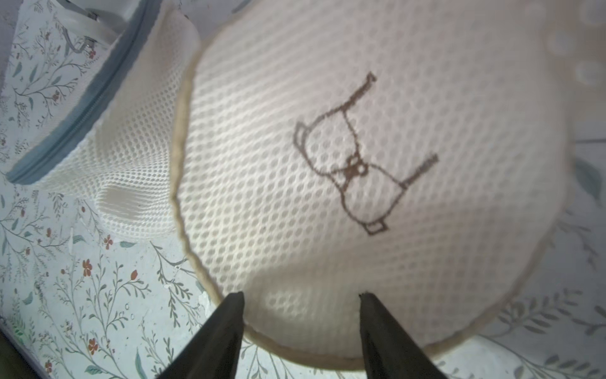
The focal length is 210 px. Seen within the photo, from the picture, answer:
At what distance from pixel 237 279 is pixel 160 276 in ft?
0.47

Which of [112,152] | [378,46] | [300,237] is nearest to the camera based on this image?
[378,46]

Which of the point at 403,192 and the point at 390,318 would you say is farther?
the point at 403,192

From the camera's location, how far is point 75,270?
0.25 meters

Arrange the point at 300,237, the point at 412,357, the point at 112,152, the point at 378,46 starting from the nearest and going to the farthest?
the point at 412,357 < the point at 378,46 < the point at 300,237 < the point at 112,152

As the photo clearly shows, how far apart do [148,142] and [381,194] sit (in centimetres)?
15.0

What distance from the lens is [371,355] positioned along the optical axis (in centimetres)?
8.4

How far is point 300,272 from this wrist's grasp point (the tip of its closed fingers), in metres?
0.01

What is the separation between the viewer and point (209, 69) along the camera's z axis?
9.5 centimetres

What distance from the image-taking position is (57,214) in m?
0.27

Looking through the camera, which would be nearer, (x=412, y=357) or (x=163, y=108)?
(x=412, y=357)

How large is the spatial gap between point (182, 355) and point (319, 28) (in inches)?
4.57

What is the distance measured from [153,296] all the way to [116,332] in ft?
0.22

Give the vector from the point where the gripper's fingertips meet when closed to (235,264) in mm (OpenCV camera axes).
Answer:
(-33, -14, 11)

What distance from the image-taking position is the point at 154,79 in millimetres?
130

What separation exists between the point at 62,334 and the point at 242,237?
1.059ft

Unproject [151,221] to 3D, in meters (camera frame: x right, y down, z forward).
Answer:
(-0.123, 0.028, 0.174)

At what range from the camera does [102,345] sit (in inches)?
8.74

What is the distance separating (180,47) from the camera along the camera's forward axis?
0.14 m

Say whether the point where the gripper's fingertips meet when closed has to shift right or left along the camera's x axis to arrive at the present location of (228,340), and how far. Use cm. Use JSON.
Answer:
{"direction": "left", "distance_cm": 2.7}

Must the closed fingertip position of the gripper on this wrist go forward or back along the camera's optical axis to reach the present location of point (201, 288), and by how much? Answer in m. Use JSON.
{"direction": "forward", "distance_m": 0.087}

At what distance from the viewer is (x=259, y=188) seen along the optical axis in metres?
0.10

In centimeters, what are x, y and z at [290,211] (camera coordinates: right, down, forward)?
(-0.5, 1.1, 10.1)

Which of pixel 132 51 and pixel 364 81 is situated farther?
pixel 132 51

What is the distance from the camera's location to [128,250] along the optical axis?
220 mm

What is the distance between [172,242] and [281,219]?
15.0 cm

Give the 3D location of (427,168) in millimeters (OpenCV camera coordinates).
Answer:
(55, -7, 92)
